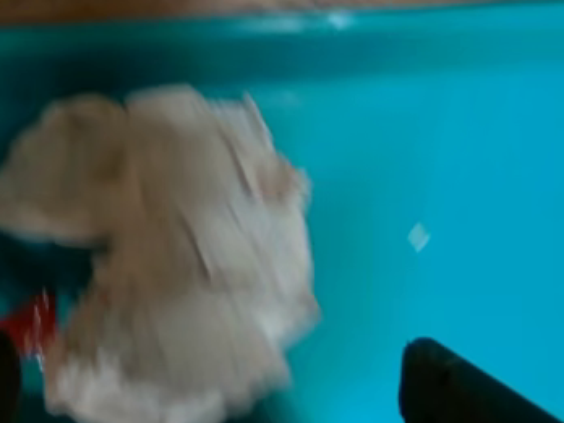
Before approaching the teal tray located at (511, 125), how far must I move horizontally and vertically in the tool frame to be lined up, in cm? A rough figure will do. Right: 8 cm, up: 2 cm
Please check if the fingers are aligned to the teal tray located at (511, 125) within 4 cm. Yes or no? No
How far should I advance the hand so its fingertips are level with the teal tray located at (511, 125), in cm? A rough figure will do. 6 cm
